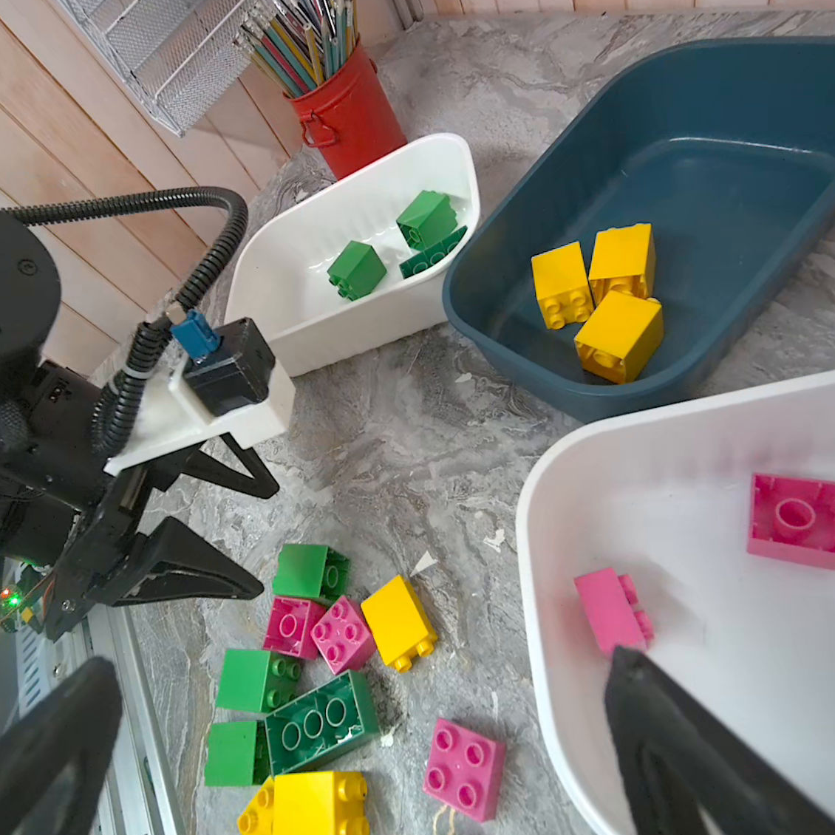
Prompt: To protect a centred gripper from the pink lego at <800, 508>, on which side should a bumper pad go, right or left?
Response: right

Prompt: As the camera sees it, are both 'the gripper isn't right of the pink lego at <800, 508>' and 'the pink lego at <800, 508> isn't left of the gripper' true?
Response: yes

